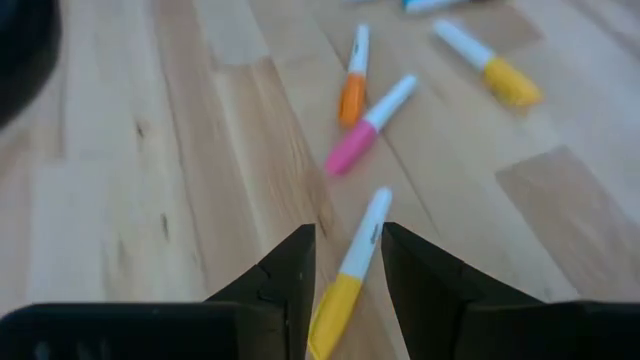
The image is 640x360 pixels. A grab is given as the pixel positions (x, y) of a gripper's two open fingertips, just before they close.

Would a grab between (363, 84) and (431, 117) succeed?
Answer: No

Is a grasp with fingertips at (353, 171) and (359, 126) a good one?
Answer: No

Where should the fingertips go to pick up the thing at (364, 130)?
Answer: [[333, 137], [380, 159]]

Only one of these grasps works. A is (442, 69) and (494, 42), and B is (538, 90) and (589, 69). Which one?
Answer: A

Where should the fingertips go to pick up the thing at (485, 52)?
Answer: [[458, 76], [497, 52]]

